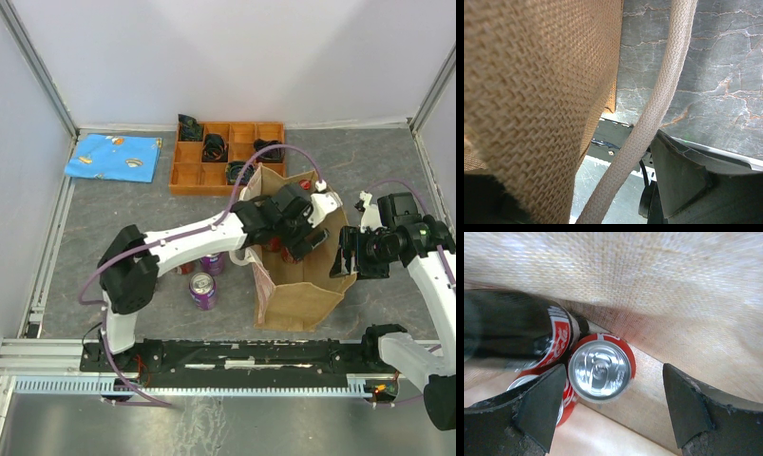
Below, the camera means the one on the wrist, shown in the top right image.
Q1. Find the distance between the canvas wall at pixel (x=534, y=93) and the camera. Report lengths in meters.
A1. 0.064m.

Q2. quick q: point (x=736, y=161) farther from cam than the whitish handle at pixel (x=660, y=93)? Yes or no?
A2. Yes.

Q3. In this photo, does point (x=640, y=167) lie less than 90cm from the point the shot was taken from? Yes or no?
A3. Yes.

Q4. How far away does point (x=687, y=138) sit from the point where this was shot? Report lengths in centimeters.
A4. 29.9cm.

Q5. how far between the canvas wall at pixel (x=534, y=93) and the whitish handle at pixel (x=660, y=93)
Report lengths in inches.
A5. 3.1in.

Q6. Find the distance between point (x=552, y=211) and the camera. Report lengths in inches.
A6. 3.0in.

